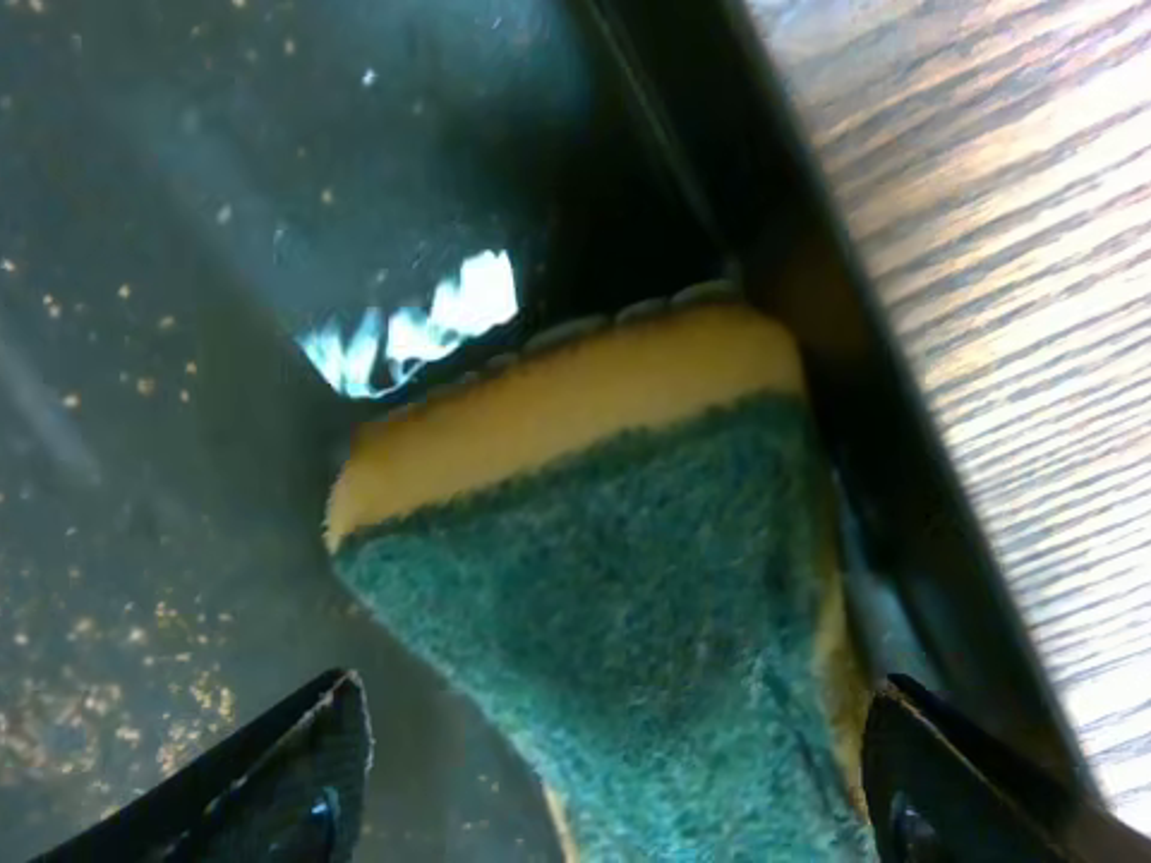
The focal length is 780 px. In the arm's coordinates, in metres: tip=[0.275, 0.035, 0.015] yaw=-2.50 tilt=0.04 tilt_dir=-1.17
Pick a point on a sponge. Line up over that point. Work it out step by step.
Sponge: at (598, 552)
Going straight down, the gripper lands at: (610, 713)
Error right in the image ≈ -0.001 m
Error up in the image ≈ 0.025 m
Image right, in the arm's axes = (cos(yaw), sin(yaw)) = (cos(-2.50), sin(-2.50)) = (-0.801, -0.598)
Image up, in the arm's axes = (-sin(yaw), cos(yaw)) = (0.598, -0.801)
Move = error right × image right + error up × image up = -0.001 × (-0.801, -0.598) + 0.025 × (0.598, -0.801) = (0.016, -0.019) m
New position = tip + move = (0.275, 0.035) + (0.016, -0.019) = (0.291, 0.016) m
Length of the move = √(0.016² + (-0.019)²) = 0.025 m
Already lined up (within 0.02 m)? 0.025 ≥ 0.02, so no
